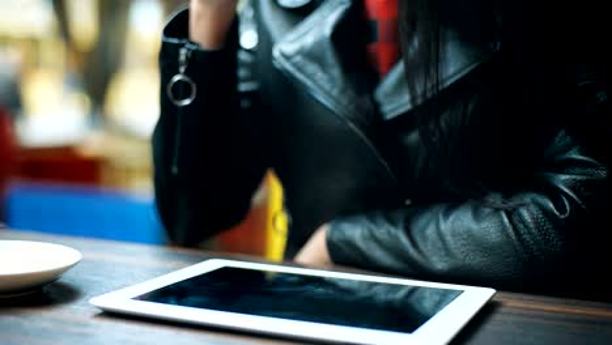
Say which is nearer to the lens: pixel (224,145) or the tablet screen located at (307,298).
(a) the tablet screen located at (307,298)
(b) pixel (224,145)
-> (a) the tablet screen located at (307,298)
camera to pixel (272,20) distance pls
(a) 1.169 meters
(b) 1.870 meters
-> (a) 1.169 meters
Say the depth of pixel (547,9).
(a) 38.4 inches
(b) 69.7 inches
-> (a) 38.4 inches
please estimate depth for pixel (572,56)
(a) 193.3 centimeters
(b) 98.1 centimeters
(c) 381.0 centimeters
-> (b) 98.1 centimeters
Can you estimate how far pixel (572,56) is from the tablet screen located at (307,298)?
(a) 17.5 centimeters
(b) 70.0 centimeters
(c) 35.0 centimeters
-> (c) 35.0 centimeters
